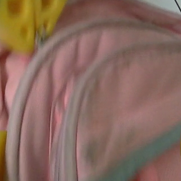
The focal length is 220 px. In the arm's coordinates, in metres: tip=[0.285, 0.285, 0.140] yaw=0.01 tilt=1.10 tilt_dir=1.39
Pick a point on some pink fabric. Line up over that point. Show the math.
Pink fabric: at (135, 90)
Spot straight below the gripper: (45, 176)
Gap right in the image ≈ 0.052 m
Gap up in the image ≈ 0.052 m
Image right, in the arm's axes = (cos(yaw), sin(yaw)) = (cos(0.01), sin(0.01)) = (1.000, 0.010)
Image up, in the arm's axes = (-sin(yaw), cos(yaw)) = (-0.010, 1.000)
Move = gap right × image right + gap up × image up = 0.052 × (1.000, 0.010) + 0.052 × (-0.010, 1.000) = (0.051, 0.053) m
Goal = tip + move = (0.285, 0.285) + (0.051, 0.053) = (0.336, 0.338) m
Length of the move = √(0.051² + 0.053²) = 0.074 m
Lined up already (within 0.02 m)? 0.074 ≥ 0.02, so no
